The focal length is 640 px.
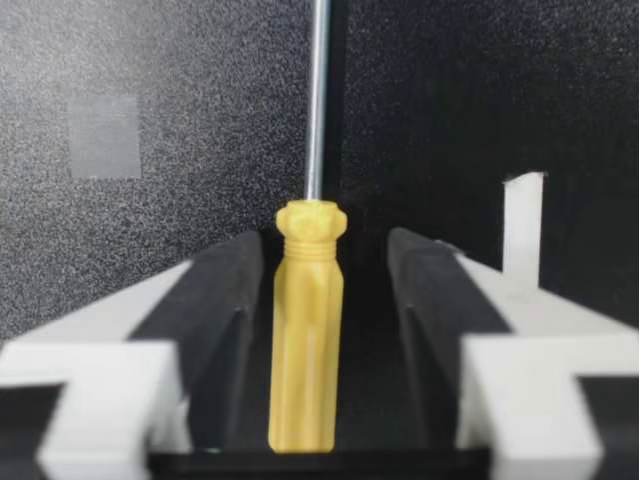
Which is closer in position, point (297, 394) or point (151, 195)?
point (297, 394)

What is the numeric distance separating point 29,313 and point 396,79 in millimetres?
111

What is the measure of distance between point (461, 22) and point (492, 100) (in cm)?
1.9

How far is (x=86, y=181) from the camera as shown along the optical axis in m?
0.158

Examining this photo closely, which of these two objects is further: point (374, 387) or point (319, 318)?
point (374, 387)

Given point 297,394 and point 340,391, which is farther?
point 340,391

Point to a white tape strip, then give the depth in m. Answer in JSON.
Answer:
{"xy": [524, 229], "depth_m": 0.156}

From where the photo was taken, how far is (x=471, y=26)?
0.483 ft

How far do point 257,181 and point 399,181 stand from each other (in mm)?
35

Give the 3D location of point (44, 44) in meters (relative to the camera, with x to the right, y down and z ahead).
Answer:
(-0.065, -0.049, 0.152)

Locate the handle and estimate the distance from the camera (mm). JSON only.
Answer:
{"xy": [309, 330], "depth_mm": 135}

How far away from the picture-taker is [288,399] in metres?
0.137

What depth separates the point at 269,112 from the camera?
0.500 feet

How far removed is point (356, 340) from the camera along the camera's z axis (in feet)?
0.538

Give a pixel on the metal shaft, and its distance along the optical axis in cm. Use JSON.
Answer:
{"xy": [317, 99], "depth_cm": 15.0}

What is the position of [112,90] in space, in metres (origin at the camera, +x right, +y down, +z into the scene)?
(-0.049, -0.038, 0.153)

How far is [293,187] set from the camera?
0.156 metres

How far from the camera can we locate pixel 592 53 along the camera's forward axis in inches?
5.80

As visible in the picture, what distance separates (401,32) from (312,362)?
79 mm

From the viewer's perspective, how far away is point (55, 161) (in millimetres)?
158
